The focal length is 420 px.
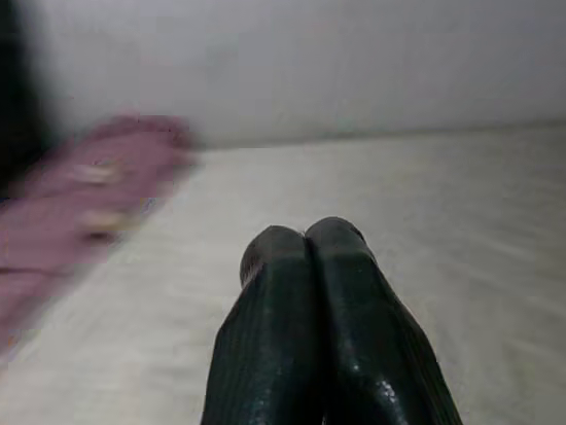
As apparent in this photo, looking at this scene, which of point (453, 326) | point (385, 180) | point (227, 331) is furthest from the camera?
point (385, 180)

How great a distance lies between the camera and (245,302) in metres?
0.07

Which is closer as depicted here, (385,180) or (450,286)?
(450,286)

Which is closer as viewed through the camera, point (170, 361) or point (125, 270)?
point (170, 361)

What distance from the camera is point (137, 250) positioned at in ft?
2.86

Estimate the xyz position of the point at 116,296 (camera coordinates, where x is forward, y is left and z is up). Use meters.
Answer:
(0.749, 0.300, -0.153)

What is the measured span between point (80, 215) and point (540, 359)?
948 mm

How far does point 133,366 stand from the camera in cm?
59.4

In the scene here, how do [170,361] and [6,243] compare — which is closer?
[170,361]

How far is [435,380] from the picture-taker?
6.5 cm

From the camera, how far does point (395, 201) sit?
87.9 centimetres

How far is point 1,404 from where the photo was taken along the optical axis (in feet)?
1.89

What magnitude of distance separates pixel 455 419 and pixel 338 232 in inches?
1.62

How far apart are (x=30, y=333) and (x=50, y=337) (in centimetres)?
3.9

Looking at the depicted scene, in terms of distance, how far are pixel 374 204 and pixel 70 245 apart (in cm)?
65.0

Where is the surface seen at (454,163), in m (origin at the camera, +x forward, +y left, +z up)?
(0.987, -0.399, 0.114)

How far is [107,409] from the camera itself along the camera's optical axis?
0.54 m

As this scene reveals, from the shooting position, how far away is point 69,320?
712 millimetres

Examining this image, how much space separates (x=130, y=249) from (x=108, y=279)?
96 millimetres

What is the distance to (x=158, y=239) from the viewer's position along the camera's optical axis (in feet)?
2.93

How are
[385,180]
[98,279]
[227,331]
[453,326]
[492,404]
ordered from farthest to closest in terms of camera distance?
[385,180] → [98,279] → [453,326] → [492,404] → [227,331]

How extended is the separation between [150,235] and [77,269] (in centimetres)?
16.2

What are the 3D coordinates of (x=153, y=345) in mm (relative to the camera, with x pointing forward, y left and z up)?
(625, 194, -200)
